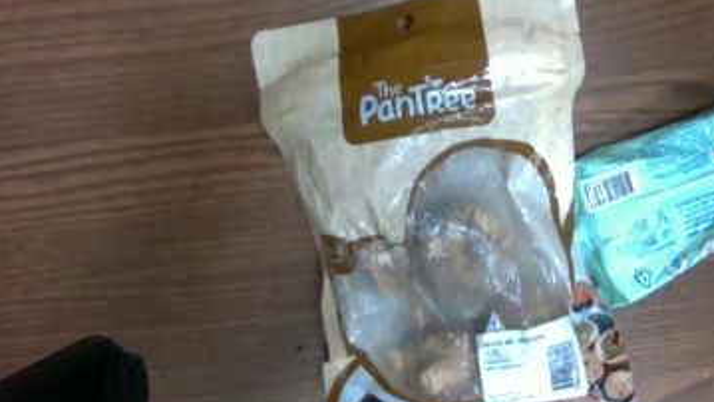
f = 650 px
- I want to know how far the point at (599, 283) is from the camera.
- Around 12.5 inches.
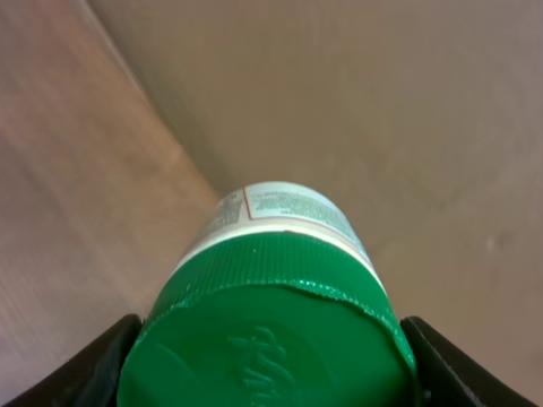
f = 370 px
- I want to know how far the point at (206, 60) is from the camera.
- Around 16.7 inches.
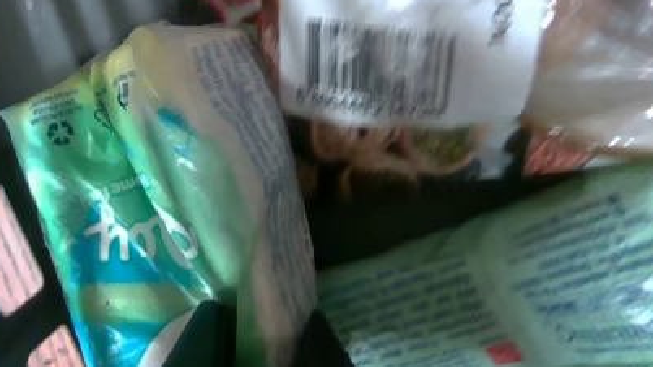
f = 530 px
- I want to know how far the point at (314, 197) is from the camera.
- Around 4.0 inches.
